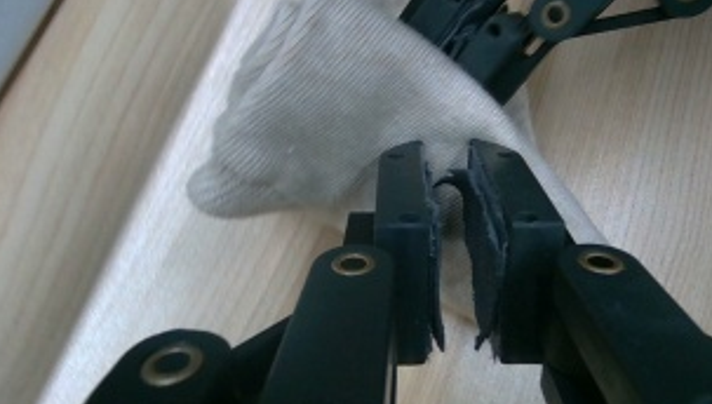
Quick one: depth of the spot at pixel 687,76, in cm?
14.7 cm
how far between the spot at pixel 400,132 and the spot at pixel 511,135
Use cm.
2.0 cm
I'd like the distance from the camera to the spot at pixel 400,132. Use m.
0.091 m
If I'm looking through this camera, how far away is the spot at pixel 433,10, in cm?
10.0 cm
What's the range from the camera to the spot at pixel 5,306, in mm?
134 mm
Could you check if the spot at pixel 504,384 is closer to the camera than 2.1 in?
No
